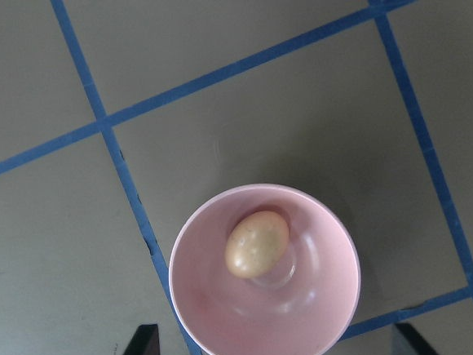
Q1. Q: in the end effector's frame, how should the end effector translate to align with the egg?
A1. 0.2 cm to the left, 1.0 cm up

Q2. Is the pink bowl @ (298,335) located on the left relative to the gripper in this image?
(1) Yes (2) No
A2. (2)

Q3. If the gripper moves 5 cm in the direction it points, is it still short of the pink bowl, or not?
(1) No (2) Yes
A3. (2)

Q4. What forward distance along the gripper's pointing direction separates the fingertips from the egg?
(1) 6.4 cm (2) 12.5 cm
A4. (2)

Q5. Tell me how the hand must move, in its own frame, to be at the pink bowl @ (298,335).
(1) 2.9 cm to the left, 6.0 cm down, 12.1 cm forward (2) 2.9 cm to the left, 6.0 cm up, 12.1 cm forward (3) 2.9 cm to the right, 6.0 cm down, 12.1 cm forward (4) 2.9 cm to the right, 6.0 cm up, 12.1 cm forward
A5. (3)

